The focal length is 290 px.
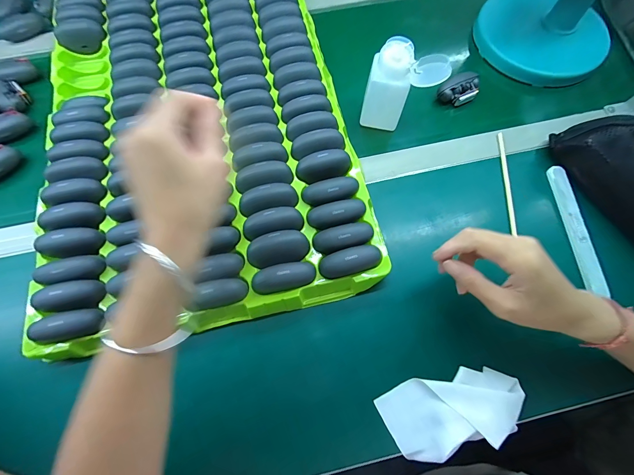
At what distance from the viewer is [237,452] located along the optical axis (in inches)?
11.50

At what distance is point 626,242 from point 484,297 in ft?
0.828

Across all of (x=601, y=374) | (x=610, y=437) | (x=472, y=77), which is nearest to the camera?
(x=601, y=374)

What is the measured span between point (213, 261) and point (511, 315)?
0.943ft

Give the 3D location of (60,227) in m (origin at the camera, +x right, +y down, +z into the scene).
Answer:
(-0.290, -0.011, 0.332)

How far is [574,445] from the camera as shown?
2.557 ft

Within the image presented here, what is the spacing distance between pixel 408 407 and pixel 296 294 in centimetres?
16.2

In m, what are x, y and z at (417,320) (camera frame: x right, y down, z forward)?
(0.109, 0.090, 0.319)

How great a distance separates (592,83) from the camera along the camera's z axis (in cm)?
53.8

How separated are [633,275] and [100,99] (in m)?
0.715

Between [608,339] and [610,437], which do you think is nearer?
[608,339]

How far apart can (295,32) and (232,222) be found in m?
0.308

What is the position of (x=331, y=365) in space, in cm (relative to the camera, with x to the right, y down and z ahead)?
(1.6, 13.9, 31.9)

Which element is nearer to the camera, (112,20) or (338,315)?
(338,315)

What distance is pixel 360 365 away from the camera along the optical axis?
0.317 meters

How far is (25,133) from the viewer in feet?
1.357

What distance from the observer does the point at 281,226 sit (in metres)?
0.335

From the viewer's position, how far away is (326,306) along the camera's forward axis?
335 mm

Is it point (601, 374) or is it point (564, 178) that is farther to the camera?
point (564, 178)

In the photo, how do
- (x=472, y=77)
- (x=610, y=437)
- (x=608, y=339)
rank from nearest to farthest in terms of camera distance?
(x=608, y=339) < (x=472, y=77) < (x=610, y=437)

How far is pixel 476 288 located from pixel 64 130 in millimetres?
507

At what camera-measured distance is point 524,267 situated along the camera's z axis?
0.240m

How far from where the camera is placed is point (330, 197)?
356 mm
